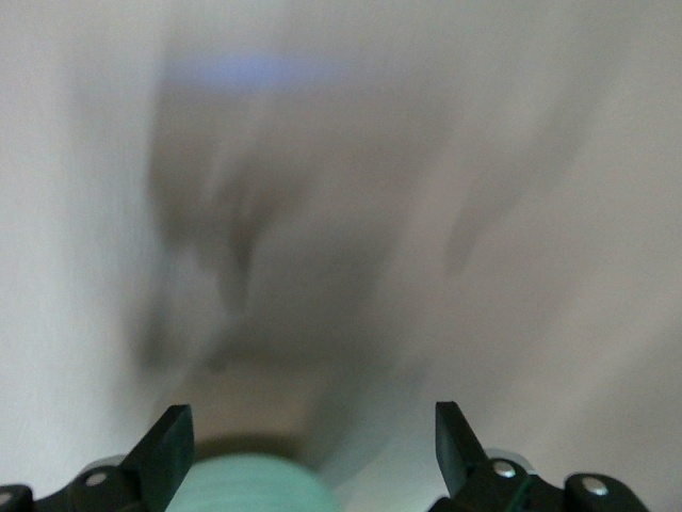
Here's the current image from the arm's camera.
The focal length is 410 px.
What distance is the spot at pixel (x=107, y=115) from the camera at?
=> 128 millimetres.
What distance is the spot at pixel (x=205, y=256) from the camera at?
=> 160 millimetres.
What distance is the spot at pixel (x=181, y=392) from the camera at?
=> 195 millimetres.
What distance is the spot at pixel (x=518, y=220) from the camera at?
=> 174 millimetres.
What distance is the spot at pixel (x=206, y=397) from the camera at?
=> 199 millimetres.
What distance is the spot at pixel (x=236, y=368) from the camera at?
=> 193 millimetres.
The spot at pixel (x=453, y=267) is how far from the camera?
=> 182 millimetres, roughly.
